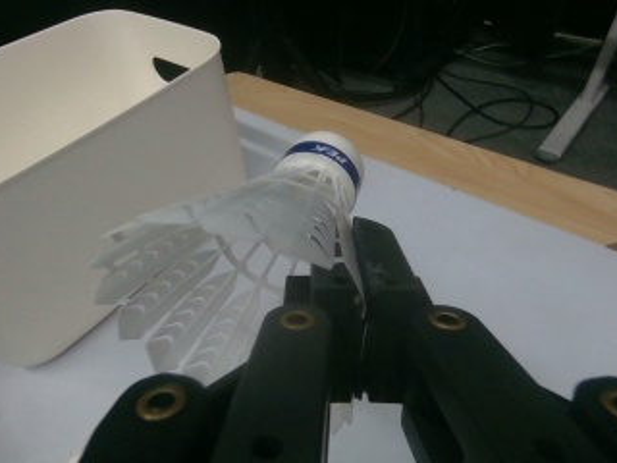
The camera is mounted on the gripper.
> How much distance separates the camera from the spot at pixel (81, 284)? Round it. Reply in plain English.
The camera depth at the spot at pixel (81, 284) is 0.29 m.
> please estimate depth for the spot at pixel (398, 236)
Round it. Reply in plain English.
The spot at pixel (398, 236) lies at roughly 0.36 m from the camera.
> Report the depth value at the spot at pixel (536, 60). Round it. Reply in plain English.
The spot at pixel (536, 60) appears at a camera distance of 1.71 m.
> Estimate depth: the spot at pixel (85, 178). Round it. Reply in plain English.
In this image, the depth of the spot at pixel (85, 178) is roughly 0.25 m.
